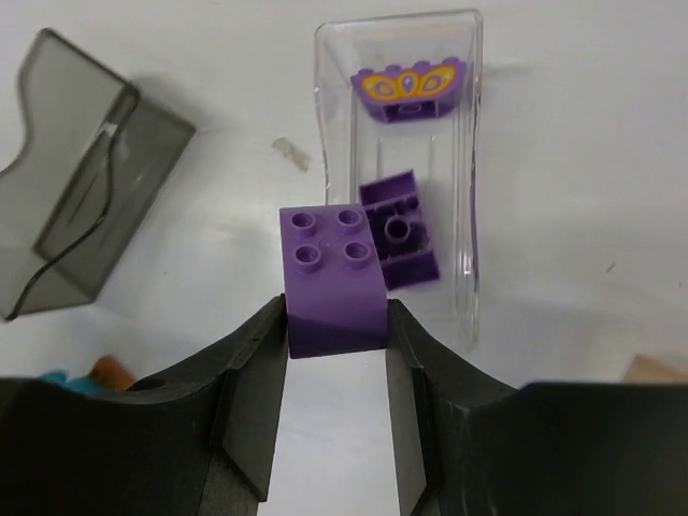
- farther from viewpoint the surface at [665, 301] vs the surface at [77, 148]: The surface at [77, 148].
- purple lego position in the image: [331, 277]
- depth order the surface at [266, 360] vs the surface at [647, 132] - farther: The surface at [647, 132].
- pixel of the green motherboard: Not in the image.
